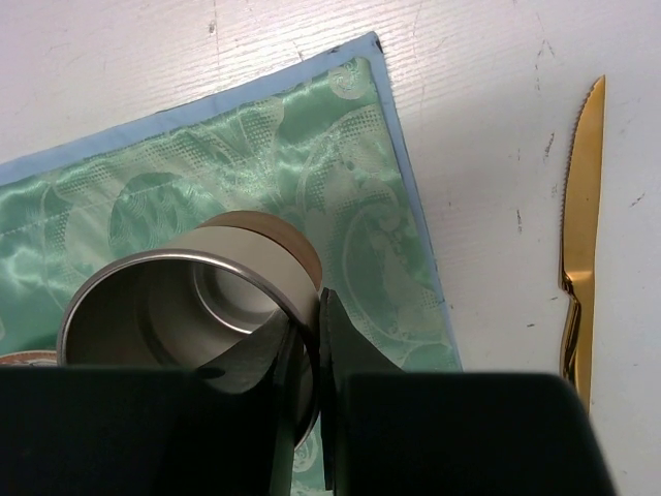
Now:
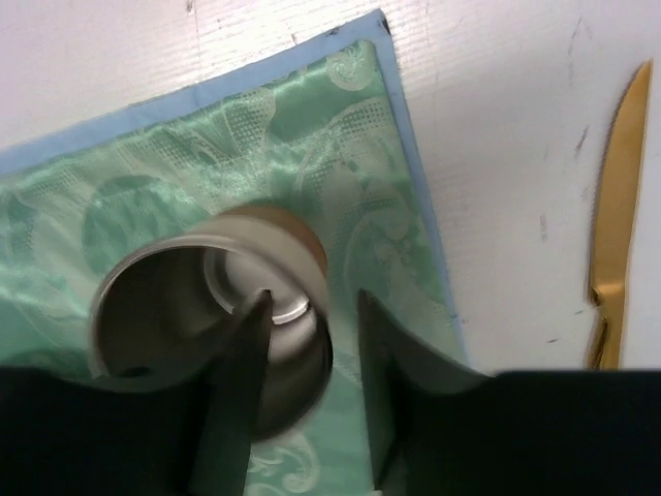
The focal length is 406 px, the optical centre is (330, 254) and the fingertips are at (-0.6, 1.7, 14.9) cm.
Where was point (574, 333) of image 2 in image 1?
[551, 318]
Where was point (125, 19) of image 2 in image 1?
[156, 38]
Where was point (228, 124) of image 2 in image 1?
[243, 128]
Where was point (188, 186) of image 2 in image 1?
[206, 183]
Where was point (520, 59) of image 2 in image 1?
[494, 73]
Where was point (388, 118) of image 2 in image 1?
[381, 123]
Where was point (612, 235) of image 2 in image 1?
[580, 227]
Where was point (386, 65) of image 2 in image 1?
[379, 78]
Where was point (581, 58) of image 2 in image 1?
[547, 73]
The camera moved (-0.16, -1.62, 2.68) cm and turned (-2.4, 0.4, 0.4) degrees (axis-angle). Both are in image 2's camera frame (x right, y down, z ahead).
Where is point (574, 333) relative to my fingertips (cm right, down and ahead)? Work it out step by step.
Same point in image 1: (551, 318)
Lens distortion: small
With the camera's turn undone = (551, 318) rotated by (2.4, -0.4, -0.4) degrees = (546, 299)
Shift in y = 299 - 333 = -34 px
Pixels from centre = 299 - 254 = 45 px
Depth = (focal length * move down - pixels from centre * move ahead) / shift = (406 * (-1.62) - 45 * 2.68) / (-34) = (-657.72 - 120.6) / (-34) = -778.32 / (-34) = 22.9 cm
Right of the camera = (x - centre x) * depth / focal length = (574 - 330) * 22.9 / 406 = 13.8 cm
Down from the camera = (y - centre y) * depth / focal length = (333 - 254) * 22.9 / 406 = 4.5 cm
Offset = (right, down, depth) - fingertips = (13.8, 4.5, 22.9) - (-0.6, 1.7, 14.9) = (14.4, 2.8, 8.0) cm
Would closing now pinch that exact spot? no
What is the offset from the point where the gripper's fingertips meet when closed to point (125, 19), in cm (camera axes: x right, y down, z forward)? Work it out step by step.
Same point in image 1: (156, 38)
Lens distortion: small
With the camera's turn undone = (156, 38) rotated by (2.4, -0.4, -0.4) degrees = (147, 16)
Shift in x = 147 - 125 = 22 px
Pixels from centre = 147 - 330 = -183 px
Depth = (focal length * move right - pixels from centre * move ahead) / shift = (406 * (-0.16) - (-183) * 2.68) / 22 = (-64.96 - (-490.44)) / 22 = 425.48 / 22 = 19.3 cm
Right of the camera ~ -9.9 cm
Down from the camera ~ -11.3 cm
Offset = (right, down, depth) - fingertips = (-9.9, -11.3, 19.3) - (-0.6, 1.7, 14.9) = (-9.3, -13.0, 4.4) cm
Would closing now pinch that exact spot? no
